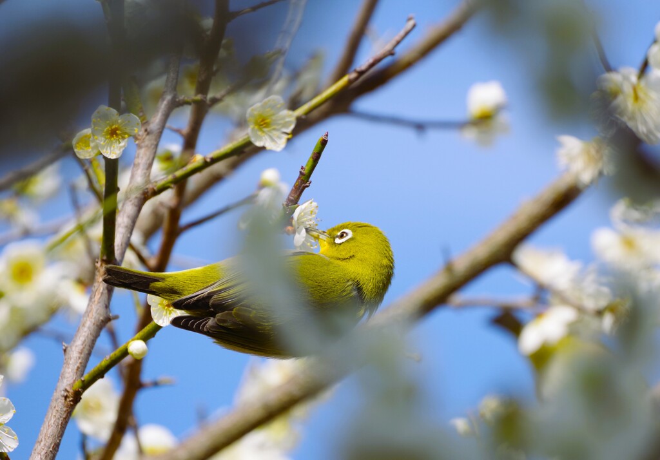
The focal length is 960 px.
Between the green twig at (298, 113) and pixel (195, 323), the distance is 9.8cm.
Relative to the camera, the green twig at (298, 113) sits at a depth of 38.5cm.
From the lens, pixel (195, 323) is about 34.0cm away.
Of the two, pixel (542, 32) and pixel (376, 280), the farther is pixel (376, 280).
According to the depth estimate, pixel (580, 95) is 21.9cm from the camera.
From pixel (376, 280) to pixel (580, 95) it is 15.3cm.
